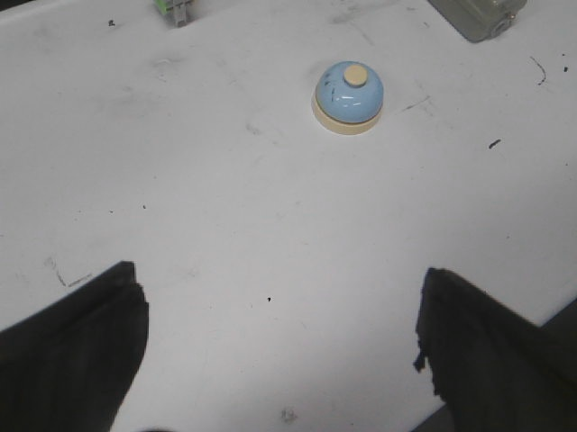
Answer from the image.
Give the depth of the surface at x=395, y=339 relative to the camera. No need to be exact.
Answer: 321 millimetres.
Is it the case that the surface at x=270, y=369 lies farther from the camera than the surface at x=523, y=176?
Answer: No.
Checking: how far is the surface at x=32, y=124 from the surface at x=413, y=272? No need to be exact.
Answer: 332 millimetres.
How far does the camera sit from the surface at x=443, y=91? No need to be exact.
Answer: 424 millimetres.
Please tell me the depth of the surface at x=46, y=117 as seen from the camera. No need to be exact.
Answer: 374 millimetres.
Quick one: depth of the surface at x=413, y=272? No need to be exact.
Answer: 344 millimetres.
